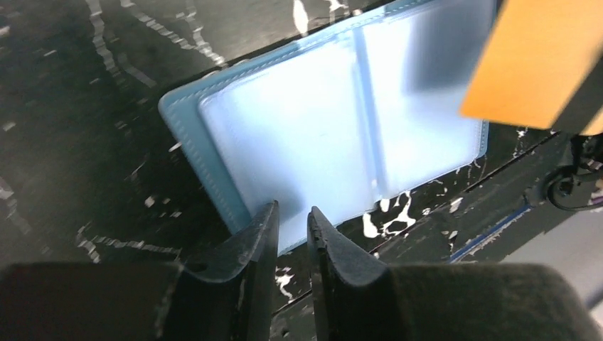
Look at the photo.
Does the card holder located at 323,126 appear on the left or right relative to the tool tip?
right
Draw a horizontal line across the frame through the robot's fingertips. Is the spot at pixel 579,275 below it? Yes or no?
yes
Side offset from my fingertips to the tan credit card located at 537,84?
4 inches right
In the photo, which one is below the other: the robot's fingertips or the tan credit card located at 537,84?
the robot's fingertips
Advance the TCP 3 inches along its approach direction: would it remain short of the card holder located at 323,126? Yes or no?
no
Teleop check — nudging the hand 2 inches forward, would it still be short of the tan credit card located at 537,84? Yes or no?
no
